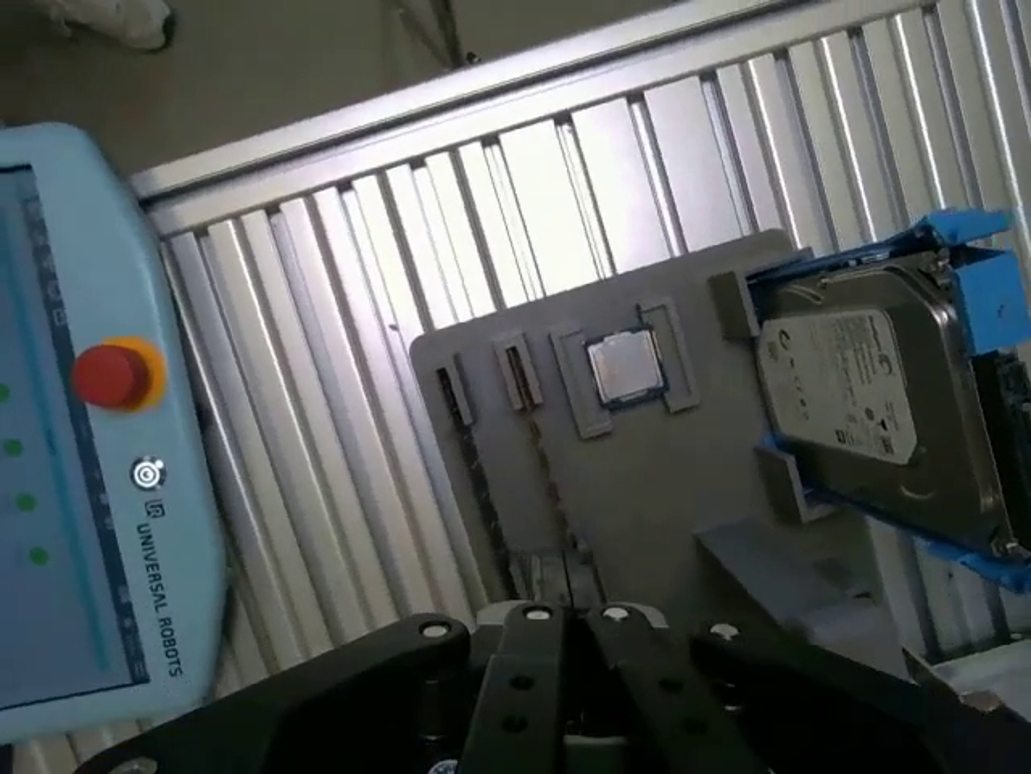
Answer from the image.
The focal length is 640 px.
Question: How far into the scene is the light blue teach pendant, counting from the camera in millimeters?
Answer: 313 mm.

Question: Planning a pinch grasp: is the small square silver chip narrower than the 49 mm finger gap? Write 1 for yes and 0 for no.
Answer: 1

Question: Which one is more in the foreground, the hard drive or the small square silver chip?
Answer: The hard drive.

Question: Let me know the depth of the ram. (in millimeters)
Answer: 336 mm.

